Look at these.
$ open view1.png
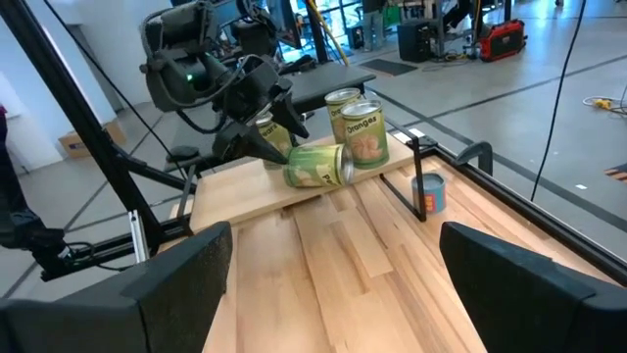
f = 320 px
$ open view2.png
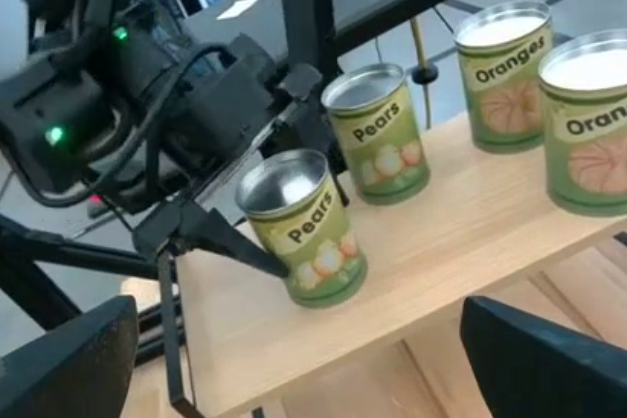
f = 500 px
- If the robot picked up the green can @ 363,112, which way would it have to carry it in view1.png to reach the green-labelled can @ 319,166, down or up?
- down
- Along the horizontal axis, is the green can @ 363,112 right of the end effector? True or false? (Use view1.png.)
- true
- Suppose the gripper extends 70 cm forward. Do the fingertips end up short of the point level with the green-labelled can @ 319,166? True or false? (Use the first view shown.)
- false
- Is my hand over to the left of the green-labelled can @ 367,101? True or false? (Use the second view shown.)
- true
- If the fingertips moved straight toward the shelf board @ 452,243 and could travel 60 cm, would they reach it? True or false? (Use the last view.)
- true
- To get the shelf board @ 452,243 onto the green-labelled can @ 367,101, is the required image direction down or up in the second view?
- up
